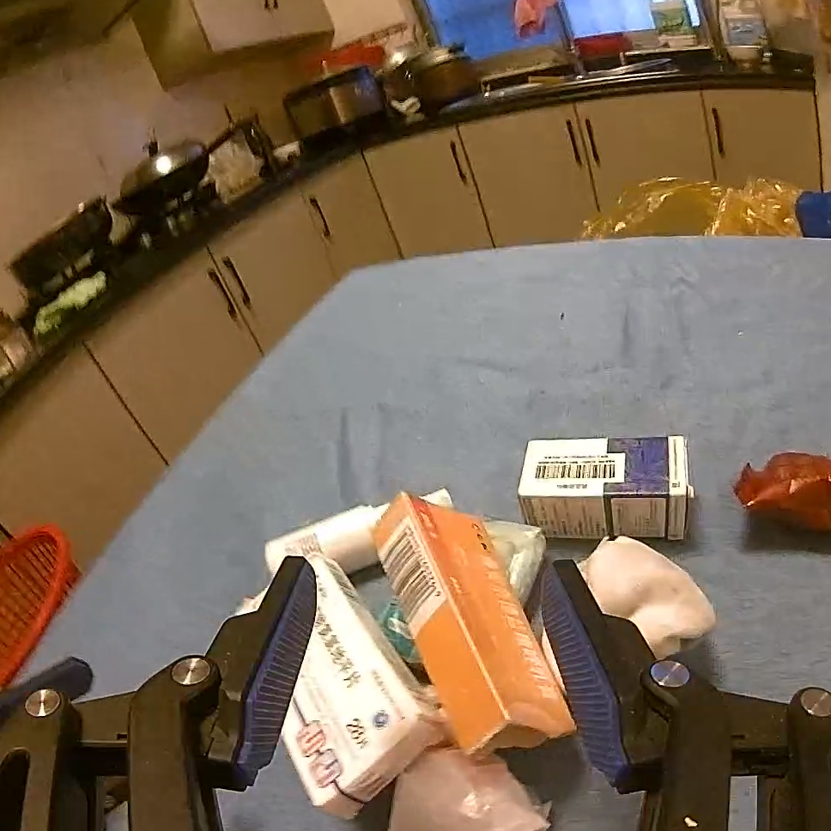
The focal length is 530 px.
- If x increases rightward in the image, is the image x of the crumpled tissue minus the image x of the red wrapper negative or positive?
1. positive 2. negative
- 2
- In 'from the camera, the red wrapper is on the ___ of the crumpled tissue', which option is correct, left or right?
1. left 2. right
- 2
